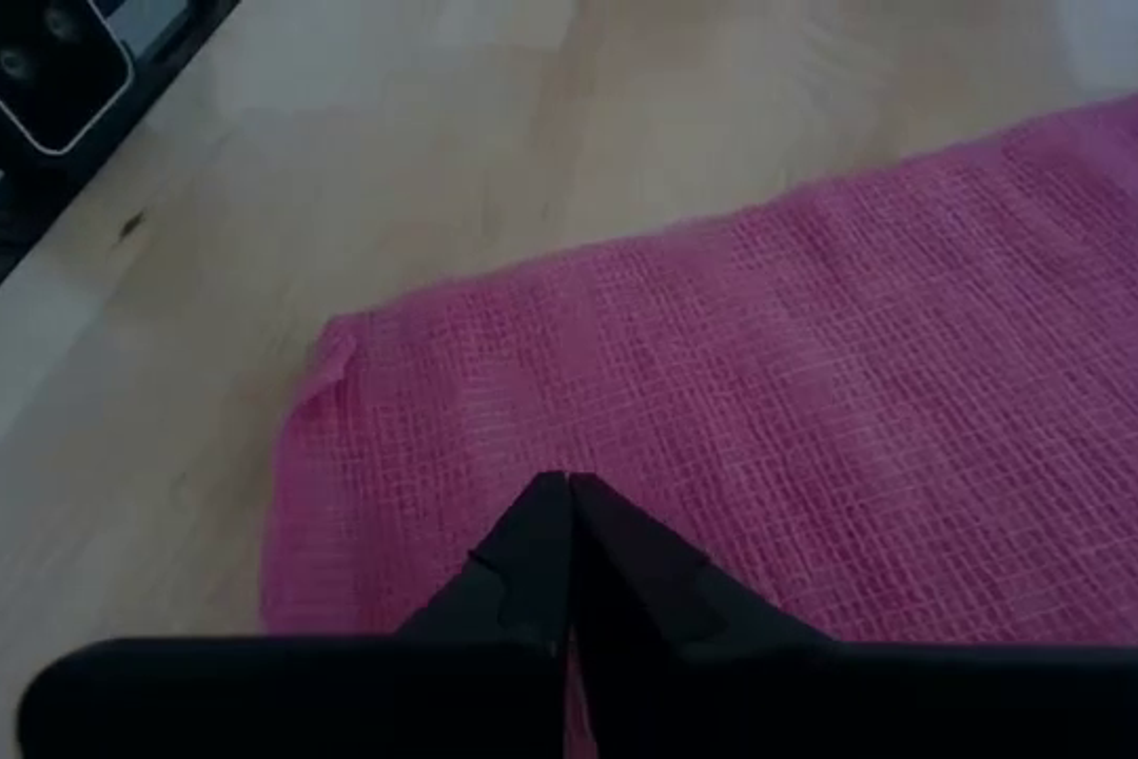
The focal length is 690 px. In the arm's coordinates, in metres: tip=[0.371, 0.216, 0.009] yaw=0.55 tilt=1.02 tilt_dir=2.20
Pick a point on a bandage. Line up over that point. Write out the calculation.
Bandage: pixel (546, 431)
Spot straight below the gripper: (570, 524)
Offset right in the picture ≈ -0.003 m
Offset up in the picture ≈ 0.018 m
Picture right, in the arm's axes = (cos(yaw), sin(yaw)) = (cos(0.55), sin(0.55)) = (0.853, 0.523)
Picture up, in the arm's axes = (-sin(yaw), cos(yaw)) = (-0.523, 0.853)
Move = offset right * picture right + offset up * picture up = -0.003 * (0.853, 0.523) + 0.018 * (-0.523, 0.853) = (-0.012, 0.014) m
Goal = tip + move = (0.371, 0.216) + (-0.012, 0.014) = (0.359, 0.230) m
Distance to move = sqrt((-0.012)^2 + 0.014^2) = 0.018 m
Already lined up (within 0.02 m)? 0.018 < 0.02, so yes
